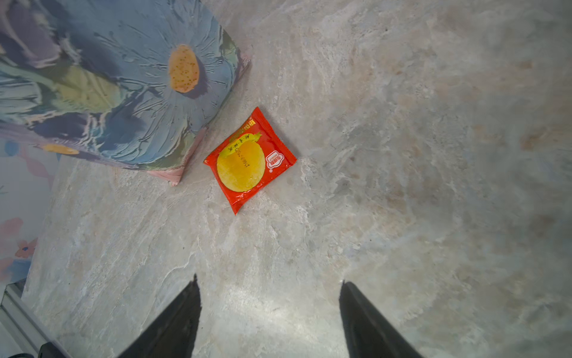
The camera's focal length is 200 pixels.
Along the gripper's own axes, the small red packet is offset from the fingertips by 1.8 cm left, 0.1 cm up and 16.4 cm forward.
